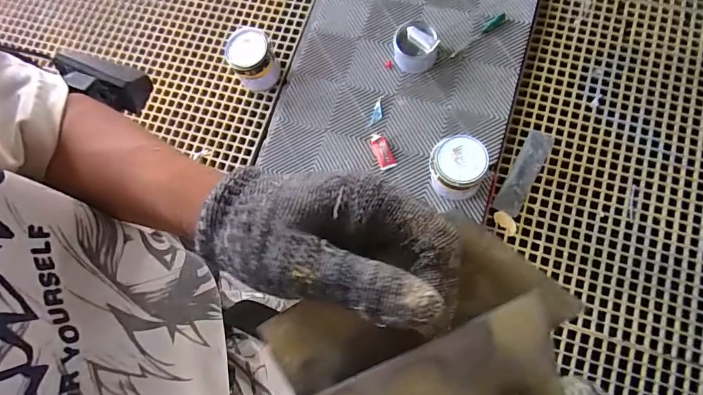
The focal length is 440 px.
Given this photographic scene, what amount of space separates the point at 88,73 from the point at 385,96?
1244 mm

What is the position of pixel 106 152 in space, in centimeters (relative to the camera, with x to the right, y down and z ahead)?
(-15.2, -2.8, 27.2)

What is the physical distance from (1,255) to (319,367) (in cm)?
17.0

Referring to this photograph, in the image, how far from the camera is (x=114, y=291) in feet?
0.917

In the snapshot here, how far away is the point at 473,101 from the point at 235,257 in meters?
1.365

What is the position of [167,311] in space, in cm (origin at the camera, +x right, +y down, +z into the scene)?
(-13.3, 8.2, 31.8)

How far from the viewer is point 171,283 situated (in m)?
0.326

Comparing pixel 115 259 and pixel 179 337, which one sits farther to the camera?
pixel 179 337

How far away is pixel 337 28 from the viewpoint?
1613 millimetres

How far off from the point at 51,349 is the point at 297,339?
0.124 metres

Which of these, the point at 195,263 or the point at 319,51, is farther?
the point at 319,51

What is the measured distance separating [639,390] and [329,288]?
0.503ft

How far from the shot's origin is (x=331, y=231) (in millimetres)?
202

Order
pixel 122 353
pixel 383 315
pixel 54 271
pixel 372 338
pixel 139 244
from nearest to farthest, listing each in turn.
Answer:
pixel 383 315 < pixel 372 338 < pixel 54 271 < pixel 122 353 < pixel 139 244

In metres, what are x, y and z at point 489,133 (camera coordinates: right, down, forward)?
(0.457, -0.213, 1.450)

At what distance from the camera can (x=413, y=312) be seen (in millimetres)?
179

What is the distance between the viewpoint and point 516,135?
1436 mm

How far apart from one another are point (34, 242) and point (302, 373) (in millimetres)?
163

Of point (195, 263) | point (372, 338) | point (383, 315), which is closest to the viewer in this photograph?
point (383, 315)

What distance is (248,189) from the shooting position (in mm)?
219

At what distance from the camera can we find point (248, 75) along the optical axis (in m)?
1.564

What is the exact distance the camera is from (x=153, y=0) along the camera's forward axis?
6.094ft

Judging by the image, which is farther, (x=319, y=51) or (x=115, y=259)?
(x=319, y=51)
